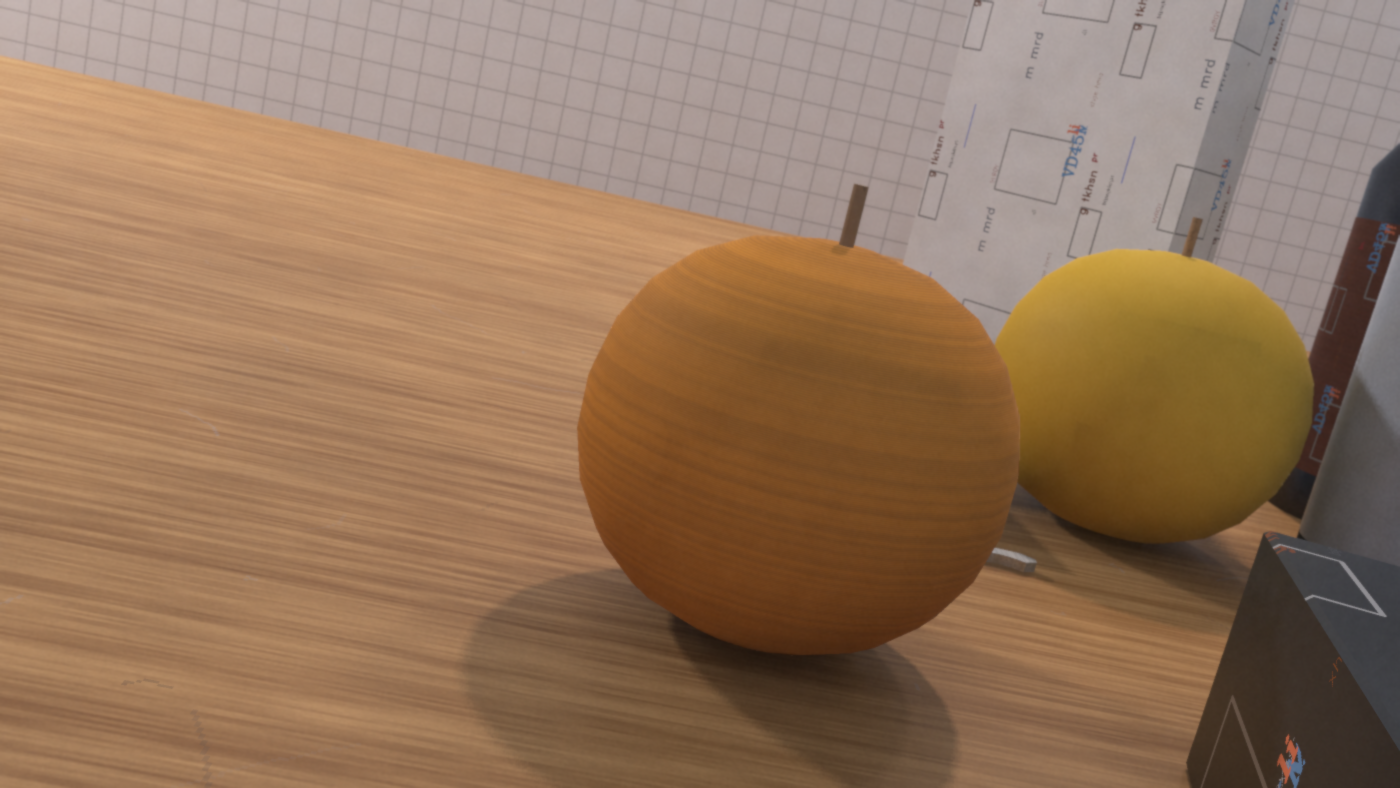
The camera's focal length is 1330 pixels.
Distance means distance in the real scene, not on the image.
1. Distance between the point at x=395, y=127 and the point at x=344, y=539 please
Close to 82 cm.
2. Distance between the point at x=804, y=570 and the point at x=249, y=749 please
Close to 8 cm.
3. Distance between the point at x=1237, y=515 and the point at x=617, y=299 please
Close to 28 cm.
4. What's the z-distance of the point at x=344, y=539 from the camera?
Maybe 23 cm.
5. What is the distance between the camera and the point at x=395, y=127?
Depth: 101 cm.
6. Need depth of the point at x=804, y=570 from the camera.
Its depth is about 20 cm.
